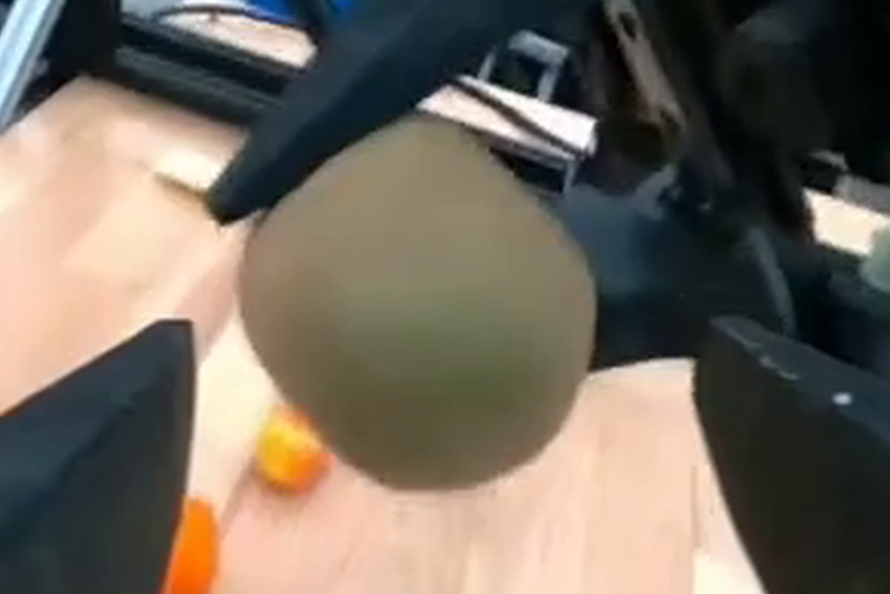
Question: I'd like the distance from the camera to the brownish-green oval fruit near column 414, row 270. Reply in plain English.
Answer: Maybe 12.5 centimeters.

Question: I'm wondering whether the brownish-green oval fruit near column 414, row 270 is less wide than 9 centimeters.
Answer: Yes

